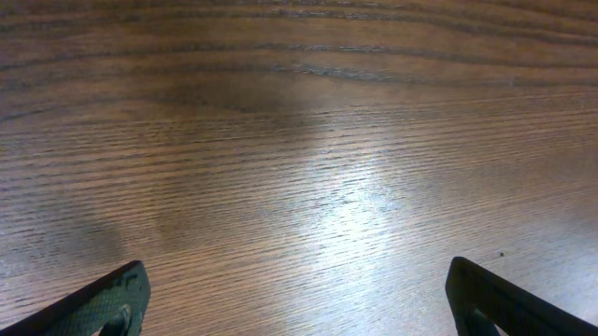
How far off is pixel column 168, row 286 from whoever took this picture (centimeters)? 11.4
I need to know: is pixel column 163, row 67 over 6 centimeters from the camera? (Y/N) Y
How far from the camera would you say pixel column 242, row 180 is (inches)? 4.3
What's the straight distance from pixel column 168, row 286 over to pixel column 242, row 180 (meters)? 0.050
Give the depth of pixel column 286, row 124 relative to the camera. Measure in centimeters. 10.7
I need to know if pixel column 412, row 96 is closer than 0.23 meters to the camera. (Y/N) Y
